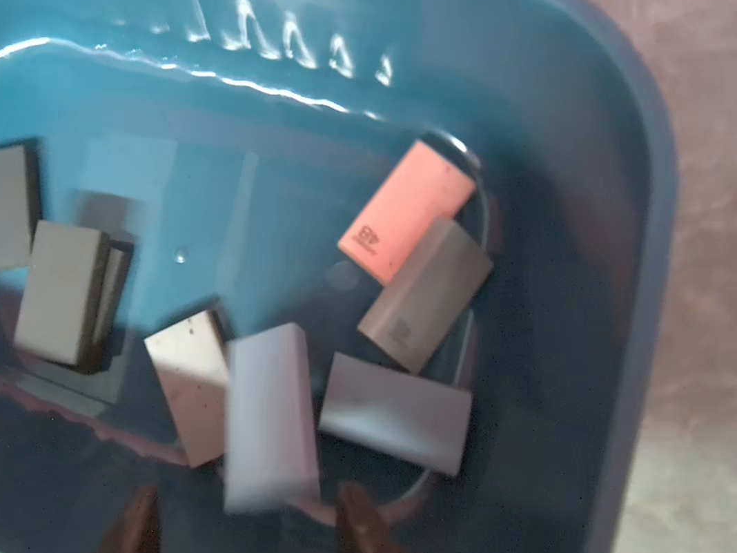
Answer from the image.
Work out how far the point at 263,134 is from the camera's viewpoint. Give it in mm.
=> 172 millimetres.
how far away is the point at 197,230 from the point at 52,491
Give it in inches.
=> 4 inches.
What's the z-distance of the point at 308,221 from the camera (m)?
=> 0.17 metres.
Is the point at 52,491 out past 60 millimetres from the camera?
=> Yes.
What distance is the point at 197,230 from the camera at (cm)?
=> 17 centimetres.
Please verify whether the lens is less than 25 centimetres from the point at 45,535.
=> Yes.
